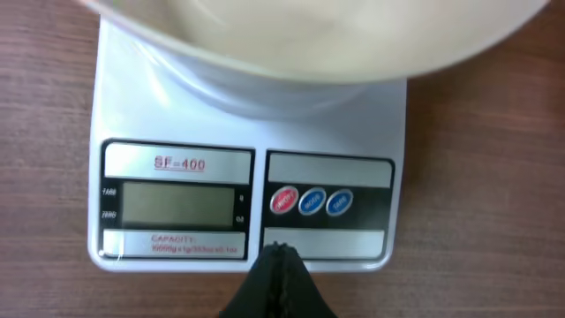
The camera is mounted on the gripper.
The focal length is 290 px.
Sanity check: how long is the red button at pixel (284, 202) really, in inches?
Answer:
About 0.6 in, I think.
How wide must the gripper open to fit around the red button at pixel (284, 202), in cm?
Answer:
Approximately 1.1 cm.
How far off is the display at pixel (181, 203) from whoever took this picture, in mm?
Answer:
Depth: 134 mm.
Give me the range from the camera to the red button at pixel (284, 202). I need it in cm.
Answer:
14.3 cm.
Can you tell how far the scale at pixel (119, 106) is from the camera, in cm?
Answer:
Somewhere near 12.8 cm.
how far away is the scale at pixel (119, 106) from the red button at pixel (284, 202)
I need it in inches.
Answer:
Around 3.5 in, point to point.
